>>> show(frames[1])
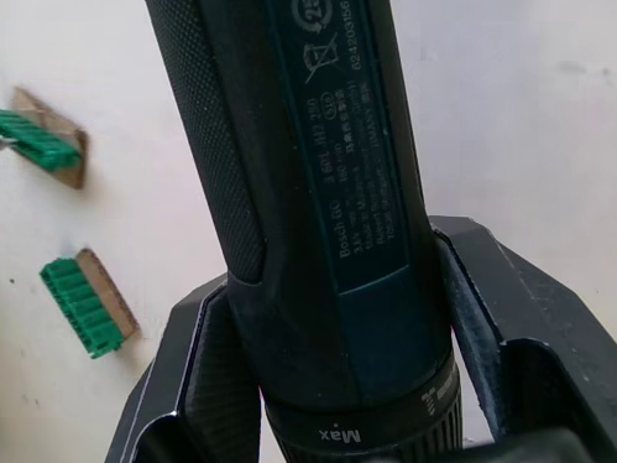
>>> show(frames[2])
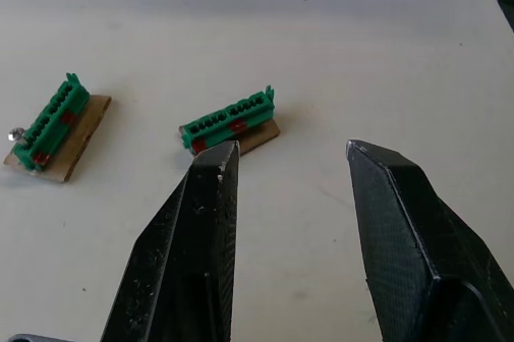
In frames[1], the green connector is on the left.
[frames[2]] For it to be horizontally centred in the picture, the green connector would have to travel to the right.
